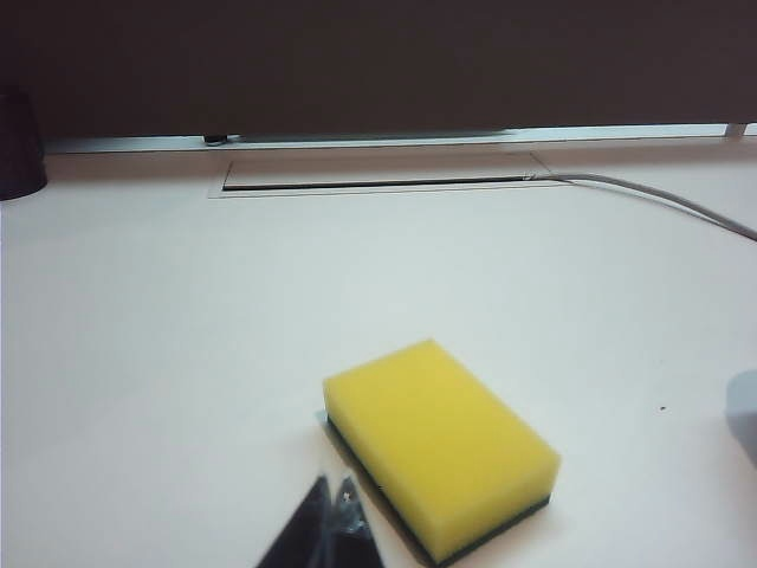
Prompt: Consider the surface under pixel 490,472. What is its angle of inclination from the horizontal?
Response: 2 degrees

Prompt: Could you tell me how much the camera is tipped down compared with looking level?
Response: 32 degrees

